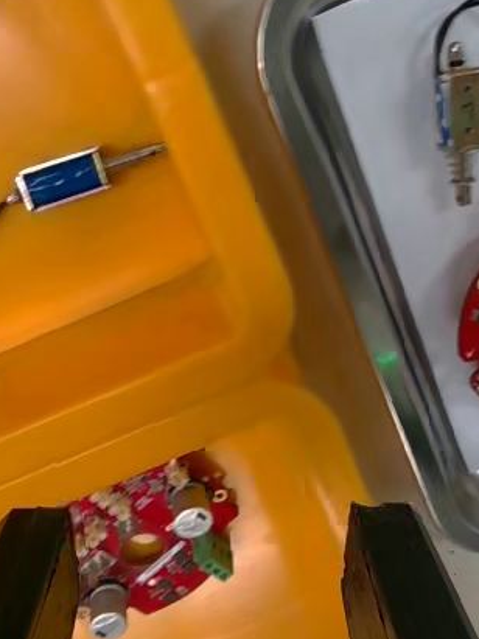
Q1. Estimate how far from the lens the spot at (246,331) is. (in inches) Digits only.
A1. 7.2

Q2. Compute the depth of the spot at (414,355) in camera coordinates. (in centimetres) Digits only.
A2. 26.7

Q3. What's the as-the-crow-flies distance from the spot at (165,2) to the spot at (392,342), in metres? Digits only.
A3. 0.146

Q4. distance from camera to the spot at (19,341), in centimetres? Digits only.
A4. 24.6

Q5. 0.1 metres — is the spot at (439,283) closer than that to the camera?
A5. no

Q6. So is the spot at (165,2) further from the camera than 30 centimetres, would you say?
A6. no

